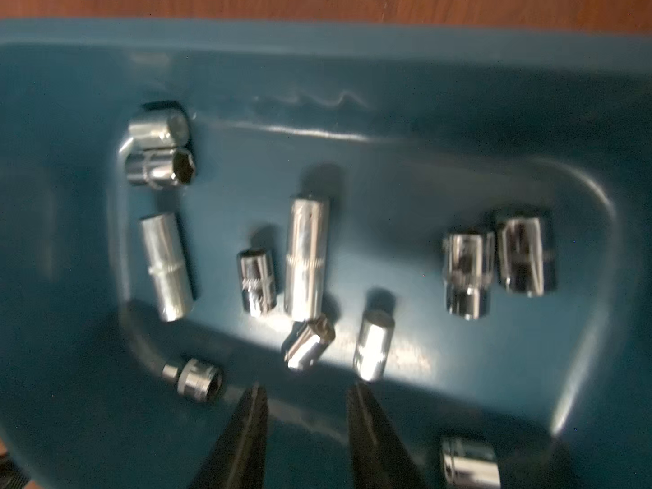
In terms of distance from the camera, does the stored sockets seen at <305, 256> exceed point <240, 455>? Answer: Yes.
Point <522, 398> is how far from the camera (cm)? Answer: Depth: 13.3 cm.
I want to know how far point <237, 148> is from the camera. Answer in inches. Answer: It's 5.1 in away.
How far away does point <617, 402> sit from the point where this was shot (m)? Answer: 0.114 m from the camera.
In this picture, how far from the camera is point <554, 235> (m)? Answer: Estimated at 0.115 m.
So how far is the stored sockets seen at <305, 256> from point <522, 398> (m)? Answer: ~0.107 m
